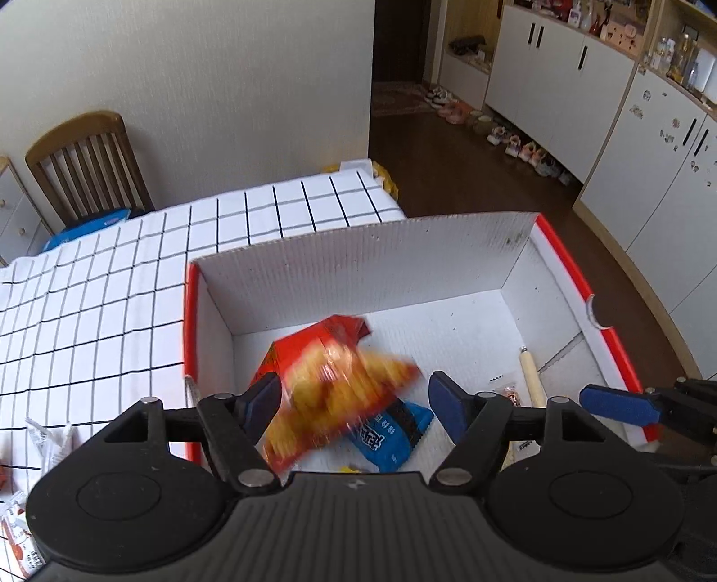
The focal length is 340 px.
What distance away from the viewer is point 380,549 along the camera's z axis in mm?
40

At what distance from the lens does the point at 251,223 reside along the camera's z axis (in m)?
0.349

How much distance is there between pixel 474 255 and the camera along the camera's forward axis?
0.255m

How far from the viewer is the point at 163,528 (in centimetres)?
3.9

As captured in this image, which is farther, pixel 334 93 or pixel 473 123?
pixel 473 123

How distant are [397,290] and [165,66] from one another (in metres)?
0.878

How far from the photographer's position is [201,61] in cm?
66.5

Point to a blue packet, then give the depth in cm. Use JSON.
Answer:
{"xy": [391, 435], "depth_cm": 19.6}

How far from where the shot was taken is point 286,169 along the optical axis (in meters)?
1.053

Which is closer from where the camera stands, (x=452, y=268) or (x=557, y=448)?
(x=557, y=448)

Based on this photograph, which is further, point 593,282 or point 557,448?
point 593,282

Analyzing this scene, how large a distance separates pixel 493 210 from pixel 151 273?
145.6 centimetres

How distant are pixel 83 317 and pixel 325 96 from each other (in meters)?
0.890

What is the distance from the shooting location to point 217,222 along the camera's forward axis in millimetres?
350

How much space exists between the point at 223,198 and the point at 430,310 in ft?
0.894

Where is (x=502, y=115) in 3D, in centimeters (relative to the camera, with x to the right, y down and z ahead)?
(88.7, -108.3, 173.1)

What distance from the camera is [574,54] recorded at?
1050 millimetres

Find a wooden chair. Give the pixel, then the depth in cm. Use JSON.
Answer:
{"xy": [89, 165], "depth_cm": 70.3}

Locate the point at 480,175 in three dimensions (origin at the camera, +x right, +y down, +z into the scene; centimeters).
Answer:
(63.6, -60.7, 160.8)
